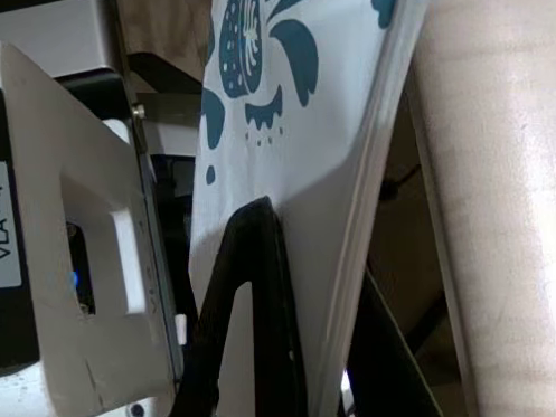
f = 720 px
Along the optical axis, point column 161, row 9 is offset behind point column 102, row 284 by 0.734 metres.
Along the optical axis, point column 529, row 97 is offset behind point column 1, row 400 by 0.093 metres.
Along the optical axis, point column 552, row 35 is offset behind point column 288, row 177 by 0.191 metres.
